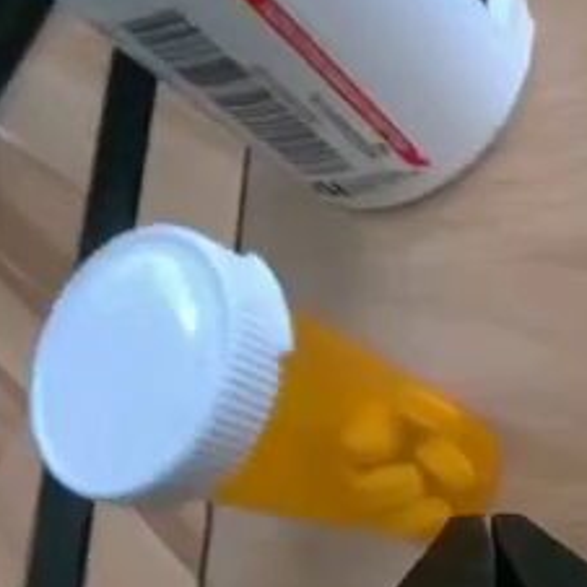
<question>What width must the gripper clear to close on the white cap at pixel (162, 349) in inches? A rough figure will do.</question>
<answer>It measures about 1 inch.</answer>
